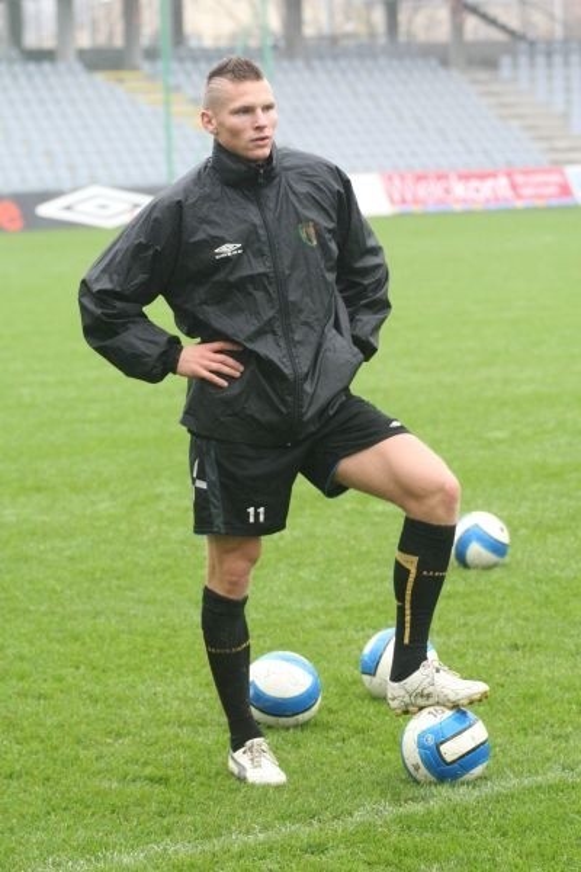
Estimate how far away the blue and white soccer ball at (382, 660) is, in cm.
923.2
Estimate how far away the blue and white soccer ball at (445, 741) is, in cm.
767.3
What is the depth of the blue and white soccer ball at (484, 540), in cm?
1210.6
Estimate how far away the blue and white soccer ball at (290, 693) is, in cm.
887.7
